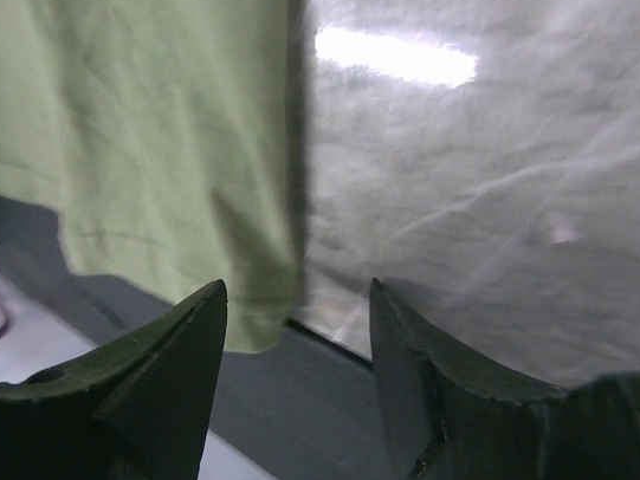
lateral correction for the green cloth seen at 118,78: Left.
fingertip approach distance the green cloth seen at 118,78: 78 mm.
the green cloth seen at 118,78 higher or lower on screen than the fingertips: Higher.
